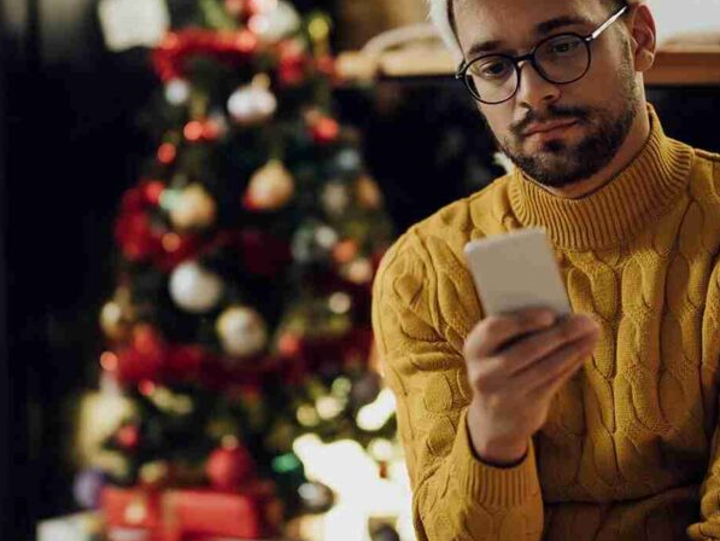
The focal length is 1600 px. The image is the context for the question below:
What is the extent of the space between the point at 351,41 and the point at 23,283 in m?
0.99

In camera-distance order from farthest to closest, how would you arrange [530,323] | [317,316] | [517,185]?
1. [317,316]
2. [517,185]
3. [530,323]

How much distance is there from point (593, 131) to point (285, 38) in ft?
5.50

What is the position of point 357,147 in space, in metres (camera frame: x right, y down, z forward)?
(0.00, -0.24, 3.13)

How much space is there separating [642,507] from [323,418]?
1.56 metres

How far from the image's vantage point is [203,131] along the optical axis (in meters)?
3.04

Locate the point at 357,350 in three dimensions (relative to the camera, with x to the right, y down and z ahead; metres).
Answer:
(0.00, 0.16, 3.12)

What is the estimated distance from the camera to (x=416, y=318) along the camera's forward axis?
171 cm

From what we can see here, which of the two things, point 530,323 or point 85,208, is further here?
point 85,208

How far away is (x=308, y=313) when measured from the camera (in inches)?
119

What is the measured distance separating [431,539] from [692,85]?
33.7 inches

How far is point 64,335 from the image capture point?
10.8ft

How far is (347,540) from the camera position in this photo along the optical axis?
304 centimetres

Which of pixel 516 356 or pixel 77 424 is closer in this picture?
pixel 516 356

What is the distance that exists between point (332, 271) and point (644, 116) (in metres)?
1.48

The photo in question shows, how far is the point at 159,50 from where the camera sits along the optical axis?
312 centimetres

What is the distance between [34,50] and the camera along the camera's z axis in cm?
324

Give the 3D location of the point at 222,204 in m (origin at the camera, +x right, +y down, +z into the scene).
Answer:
(-0.26, -0.13, 3.06)

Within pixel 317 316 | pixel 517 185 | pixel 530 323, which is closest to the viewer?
pixel 530 323

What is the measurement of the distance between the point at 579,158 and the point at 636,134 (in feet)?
0.25

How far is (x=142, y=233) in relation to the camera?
3062 mm

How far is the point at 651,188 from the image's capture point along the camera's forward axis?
5.29 ft
